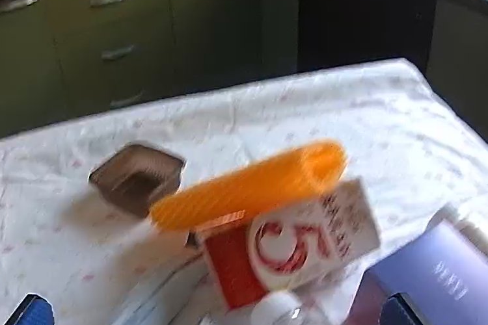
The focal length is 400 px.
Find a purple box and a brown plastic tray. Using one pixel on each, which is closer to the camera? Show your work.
Purple box: pixel (450, 283), depth ≈ 20.1 cm
Brown plastic tray: pixel (136, 177), depth ≈ 34.5 cm
Compare the depths: 20.1 < 34.5
Closer to the camera: purple box
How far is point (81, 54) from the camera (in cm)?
139.3
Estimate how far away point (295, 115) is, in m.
0.443
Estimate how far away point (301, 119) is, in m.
0.437
